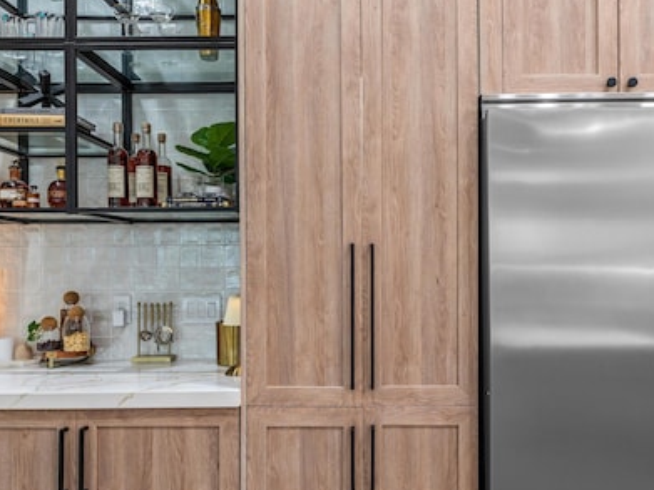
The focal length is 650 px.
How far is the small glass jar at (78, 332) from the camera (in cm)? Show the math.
Opposite edges: (75, 305), (76, 353)
Real size ≈ 18.4 cm
Size in pixels = √((76 − 75)² + (353 − 305)²) = 48 px
Depth = focal length × real size ÷ size in pixels = 650 × 18.4 ÷ 48 = 249.2 cm
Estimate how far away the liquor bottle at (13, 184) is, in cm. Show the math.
Opposite edges: (14, 159), (14, 207)
Real size ≈ 17.0 cm
Size in pixels = 207 − 159 = 48 px
Depth = focal length × real size ÷ size in pixels = 650 × 17.0 ÷ 48 = 230.2 cm
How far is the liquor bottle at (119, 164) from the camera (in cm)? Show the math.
Opposite edges: (117, 122), (118, 207)
Real size ≈ 28.8 cm
Size in pixels = √((118 − 117)² + (207 − 122)²) = 85 px
Depth = focal length × real size ÷ size in pixels = 650 × 28.8 ÷ 85 = 220.2 cm
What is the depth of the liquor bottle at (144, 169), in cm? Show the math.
Opposite edges: (146, 123), (146, 206)
Real size ≈ 28.4 cm
Size in pixels = 206 − 123 = 83 px
Depth = focal length × real size ÷ size in pixels = 650 × 28.4 ÷ 83 = 222.4 cm
